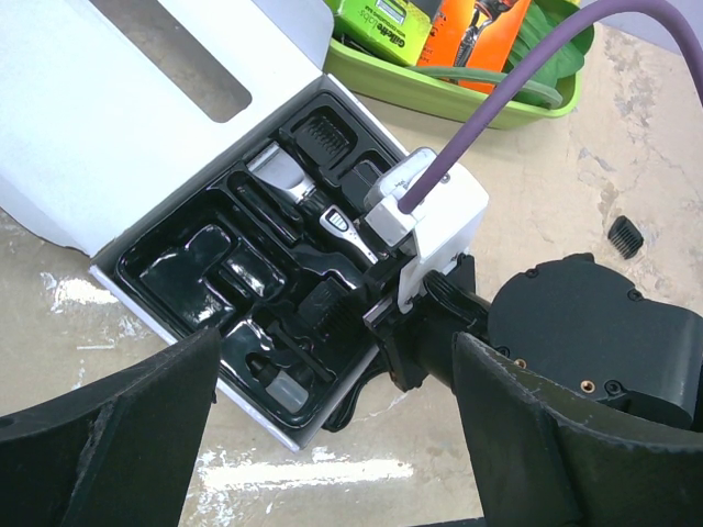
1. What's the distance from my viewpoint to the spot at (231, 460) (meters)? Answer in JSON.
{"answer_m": 0.363}
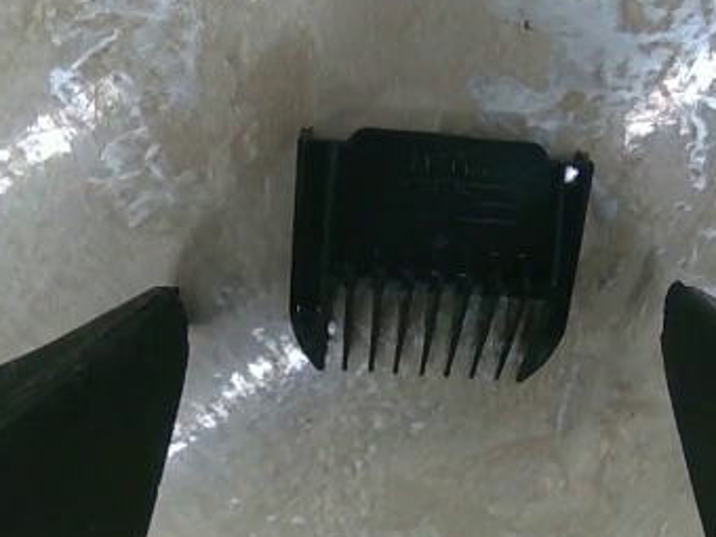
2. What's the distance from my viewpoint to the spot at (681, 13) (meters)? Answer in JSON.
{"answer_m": 0.134}
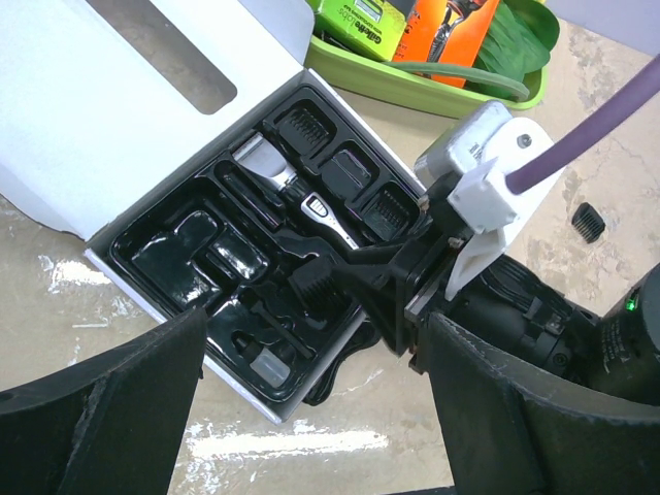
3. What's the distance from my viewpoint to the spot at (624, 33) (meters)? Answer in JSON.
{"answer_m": 0.723}
